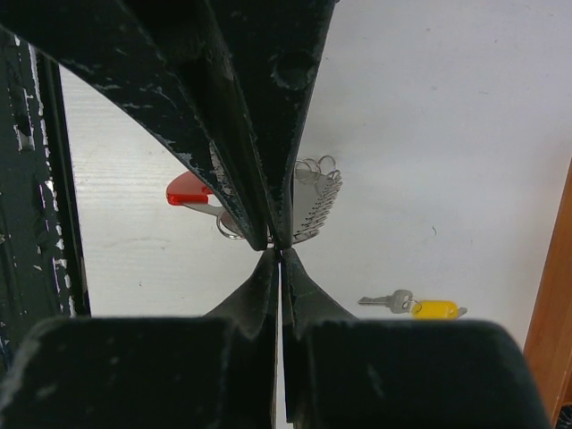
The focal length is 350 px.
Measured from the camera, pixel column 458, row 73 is 275 mm away.
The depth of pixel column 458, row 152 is 297 mm.
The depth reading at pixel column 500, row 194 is 314 mm.
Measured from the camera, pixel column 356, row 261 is 318 mm away.
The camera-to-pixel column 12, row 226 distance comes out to 270 mm.
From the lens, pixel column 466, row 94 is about 282 mm away.
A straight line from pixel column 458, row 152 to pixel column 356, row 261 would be 129 mm long.
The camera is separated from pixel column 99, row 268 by 292 mm.
